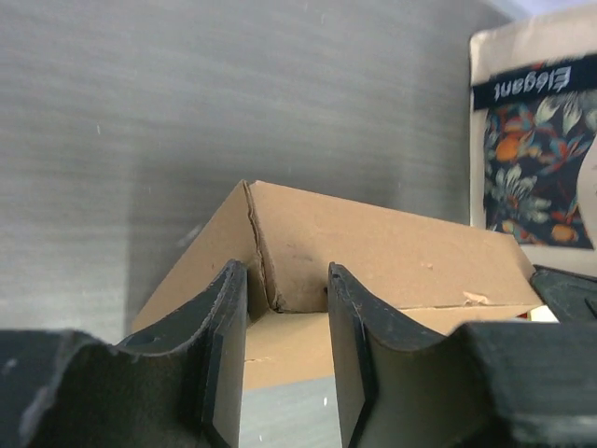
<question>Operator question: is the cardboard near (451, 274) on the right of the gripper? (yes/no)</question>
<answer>Yes</answer>
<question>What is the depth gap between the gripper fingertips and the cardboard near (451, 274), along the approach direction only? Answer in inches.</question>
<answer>About 1.1 in</answer>
